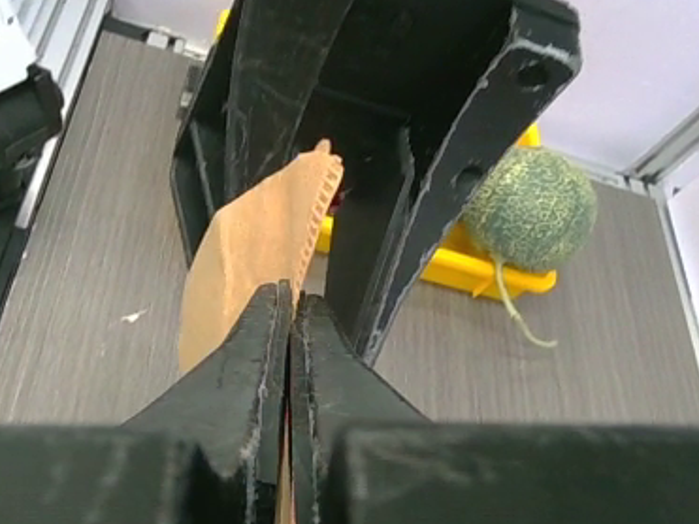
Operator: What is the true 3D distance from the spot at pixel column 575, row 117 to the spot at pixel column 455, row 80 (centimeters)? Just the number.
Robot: 81.1
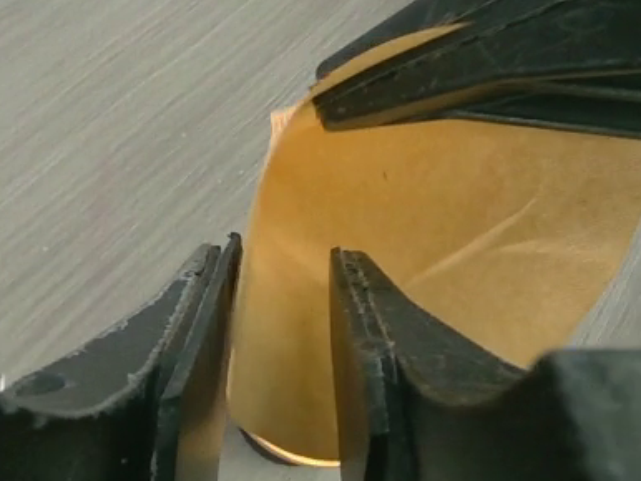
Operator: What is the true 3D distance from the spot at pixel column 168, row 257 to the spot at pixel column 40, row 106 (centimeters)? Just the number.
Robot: 18.7
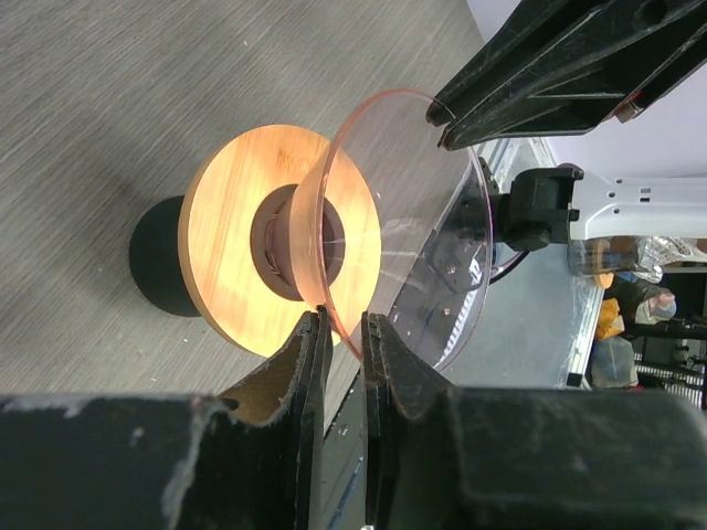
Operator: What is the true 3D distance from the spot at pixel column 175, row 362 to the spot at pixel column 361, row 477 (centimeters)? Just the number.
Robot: 24.2
